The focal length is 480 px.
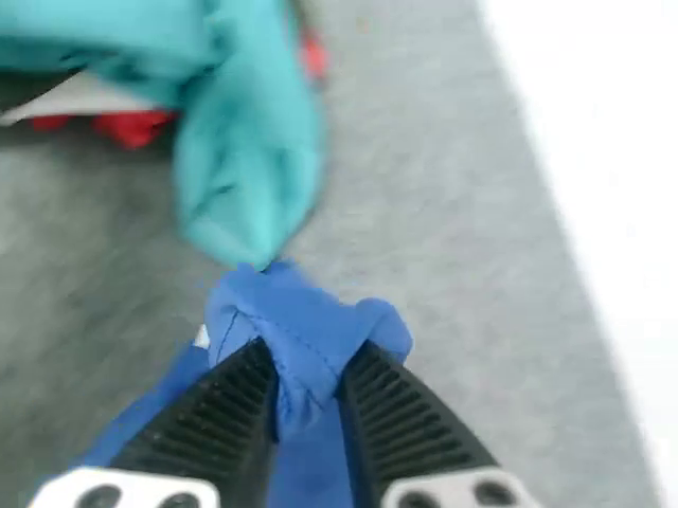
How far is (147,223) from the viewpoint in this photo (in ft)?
0.987

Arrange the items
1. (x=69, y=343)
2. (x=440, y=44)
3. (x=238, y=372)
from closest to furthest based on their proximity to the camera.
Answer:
(x=238, y=372) → (x=69, y=343) → (x=440, y=44)

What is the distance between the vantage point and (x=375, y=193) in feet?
1.231

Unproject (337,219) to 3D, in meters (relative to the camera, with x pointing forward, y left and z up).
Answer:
(0.362, -0.002, 0.023)

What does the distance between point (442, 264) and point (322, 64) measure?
18.3 centimetres

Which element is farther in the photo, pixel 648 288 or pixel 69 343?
pixel 648 288

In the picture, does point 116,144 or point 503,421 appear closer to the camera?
point 116,144

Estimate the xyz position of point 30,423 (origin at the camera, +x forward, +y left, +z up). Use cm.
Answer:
(25.7, 16.3, -9.3)

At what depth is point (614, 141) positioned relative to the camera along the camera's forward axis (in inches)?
15.76

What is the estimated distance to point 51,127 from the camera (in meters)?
0.286

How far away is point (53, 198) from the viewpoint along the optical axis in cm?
27.9

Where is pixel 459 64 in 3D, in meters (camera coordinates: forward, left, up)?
(0.436, -0.112, 0.168)

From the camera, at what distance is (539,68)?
0.430m

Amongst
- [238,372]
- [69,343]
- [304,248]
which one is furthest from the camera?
[304,248]

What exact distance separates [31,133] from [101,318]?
0.376 ft

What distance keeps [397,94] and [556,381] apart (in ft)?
0.893

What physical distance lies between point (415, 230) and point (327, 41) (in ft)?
0.544

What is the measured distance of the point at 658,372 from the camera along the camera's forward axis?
1.381 ft

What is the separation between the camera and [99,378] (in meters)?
0.277

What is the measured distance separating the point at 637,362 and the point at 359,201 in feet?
0.955

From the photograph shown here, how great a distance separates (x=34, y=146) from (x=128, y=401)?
158 mm

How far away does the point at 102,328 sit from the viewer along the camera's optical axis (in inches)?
11.12

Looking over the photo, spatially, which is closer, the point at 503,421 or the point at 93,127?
the point at 93,127
